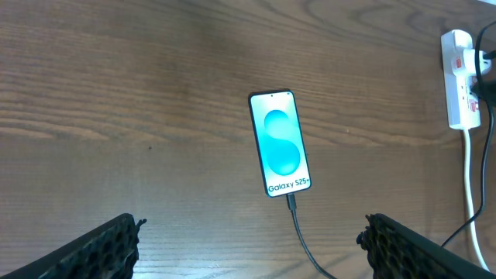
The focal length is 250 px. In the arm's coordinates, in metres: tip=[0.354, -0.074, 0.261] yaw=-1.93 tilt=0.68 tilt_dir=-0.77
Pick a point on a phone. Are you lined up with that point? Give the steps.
Phone: at (273, 104)
Where the gripper would land, going straight down: (188, 192)
Error right in the picture ≈ 0.121 m
Error up in the picture ≈ 0.133 m
Picture right, in the arm's axes = (cos(yaw), sin(yaw)) = (cos(-1.93), sin(-1.93)) = (-0.352, -0.936)
Picture up, in the arm's axes = (-sin(yaw), cos(yaw)) = (0.936, -0.352)
Move = error right * picture right + error up * picture up = 0.121 * (-0.352, -0.936) + 0.133 * (0.936, -0.352) = (0.082, -0.160) m
Goal = tip + move = (0.354, -0.074) + (0.082, -0.160) = (0.436, -0.234) m
Distance to move = sqrt(0.082^2 + (-0.160)^2) = 0.180 m
Lined up (within 0.02 m)? 0.180 >= 0.02, so no
